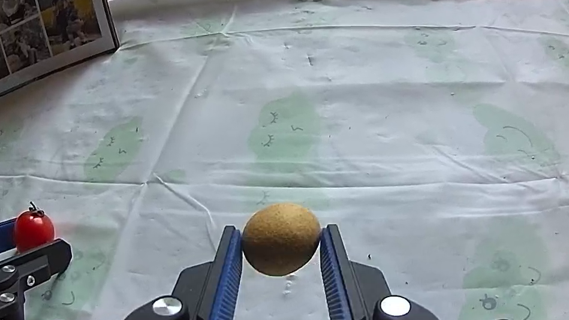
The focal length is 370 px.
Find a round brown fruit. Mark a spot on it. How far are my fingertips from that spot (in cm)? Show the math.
Where the fingertips would meet: at (284, 242), depth ~ 12.9 cm
Round brown fruit: at (280, 238), depth ~ 11.4 cm
Forward = object depth - fingertip depth = 11.4 - 12.9 = -1.5 cm
Right of the fingertips ~ -0.1 cm
Down from the fingertips ~ -0.6 cm
Distance = sqrt(forward**2 + right**2 + down**2) = sqrt((-1.5)**2 + (-0.1)**2 + (-0.6)**2) = 1.6 cm
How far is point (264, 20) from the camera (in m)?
0.358
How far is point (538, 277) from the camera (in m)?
0.135
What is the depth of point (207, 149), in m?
0.232
